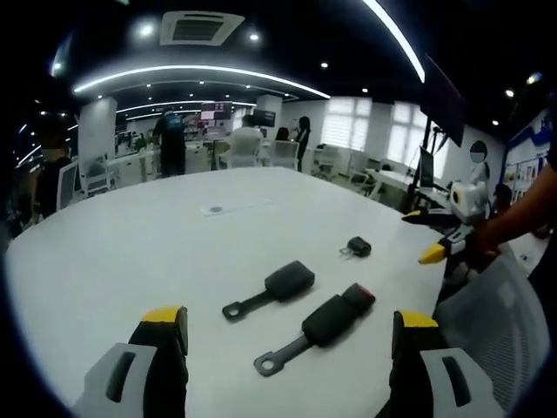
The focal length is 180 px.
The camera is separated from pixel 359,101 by 4.327 meters.
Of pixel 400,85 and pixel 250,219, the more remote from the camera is pixel 400,85.
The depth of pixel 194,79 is 3.534 meters.
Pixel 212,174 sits 0.937 meters from the camera.
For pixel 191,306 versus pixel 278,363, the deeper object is pixel 191,306.
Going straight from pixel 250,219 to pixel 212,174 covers 0.595 meters.
